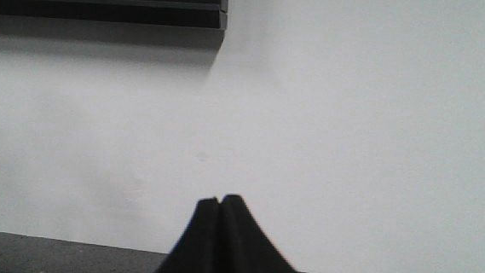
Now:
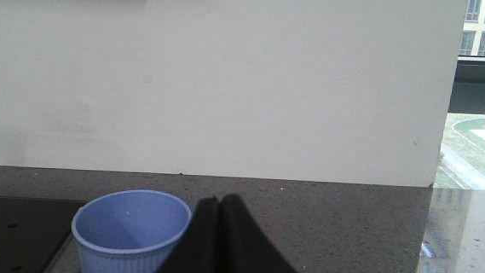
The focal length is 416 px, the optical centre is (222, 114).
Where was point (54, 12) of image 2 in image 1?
[114, 87]
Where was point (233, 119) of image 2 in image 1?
[291, 205]
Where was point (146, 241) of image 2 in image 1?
out of view
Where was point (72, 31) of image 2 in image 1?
[130, 106]
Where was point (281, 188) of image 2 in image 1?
out of view
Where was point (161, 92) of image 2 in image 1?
[216, 172]
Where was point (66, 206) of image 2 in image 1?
out of view
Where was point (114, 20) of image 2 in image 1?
[173, 96]
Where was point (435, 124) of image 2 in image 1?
out of view
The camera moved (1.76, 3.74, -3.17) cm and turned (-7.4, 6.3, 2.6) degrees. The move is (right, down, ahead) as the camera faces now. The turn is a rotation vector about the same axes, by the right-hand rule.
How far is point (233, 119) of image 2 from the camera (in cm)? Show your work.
Same point in image 1: (291, 205)
Lens distortion: small
Without the rotation = (291, 205) rotated by (7.4, -6.3, -2.6) degrees = (246, 147)
Disparity in y = 147 - 119 = 28 px
Pixels from centre = 147 - 114 = 33 px
Depth = (focal length * move down - pixels from centre * move ahead) / disparity = (416 * 3.74 - 33 * (-3.17)) / 28 = (1555.84 - (-104.61)) / 28 = 1660.45 / 28 = 59.3 cm
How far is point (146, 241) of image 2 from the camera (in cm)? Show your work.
Same point in image 1: out of view, so can't triangulate
Depth by eye ~ 34.4 cm
